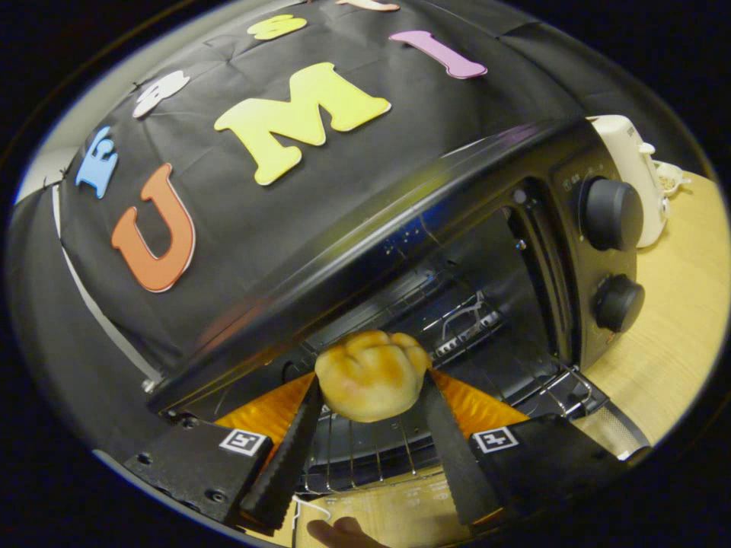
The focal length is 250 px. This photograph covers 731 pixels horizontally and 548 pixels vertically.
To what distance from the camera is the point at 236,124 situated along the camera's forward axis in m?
0.433

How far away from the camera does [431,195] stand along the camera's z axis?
61 millimetres

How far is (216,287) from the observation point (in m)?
0.472

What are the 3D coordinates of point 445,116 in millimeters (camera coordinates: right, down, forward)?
(169, -395, 414)

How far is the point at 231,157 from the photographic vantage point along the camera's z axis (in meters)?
0.441

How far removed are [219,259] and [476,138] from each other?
622 mm

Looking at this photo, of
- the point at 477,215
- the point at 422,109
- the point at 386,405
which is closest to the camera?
the point at 477,215

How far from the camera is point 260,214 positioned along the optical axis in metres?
0.455

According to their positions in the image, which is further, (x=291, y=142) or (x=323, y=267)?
(x=291, y=142)

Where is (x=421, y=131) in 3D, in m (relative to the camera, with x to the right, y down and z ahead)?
(0.111, -0.337, 0.423)

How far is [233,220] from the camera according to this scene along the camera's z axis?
1.496 feet

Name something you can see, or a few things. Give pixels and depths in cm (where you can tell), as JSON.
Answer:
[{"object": "wire rack", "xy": [365, 450]}, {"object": "wooden table", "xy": [678, 305]}, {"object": "white appliance", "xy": [640, 164]}, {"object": "black toaster oven", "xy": [411, 251], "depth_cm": 6.3}, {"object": "golden bread roll", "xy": [371, 374], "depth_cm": 11.9}]

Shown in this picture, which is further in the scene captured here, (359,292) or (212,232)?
(212,232)

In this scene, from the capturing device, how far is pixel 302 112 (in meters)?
0.428

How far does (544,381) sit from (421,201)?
0.555 ft

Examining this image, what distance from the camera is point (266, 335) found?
68 mm

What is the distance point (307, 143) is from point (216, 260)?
1.107 feet

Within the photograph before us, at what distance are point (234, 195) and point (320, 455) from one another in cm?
53.0
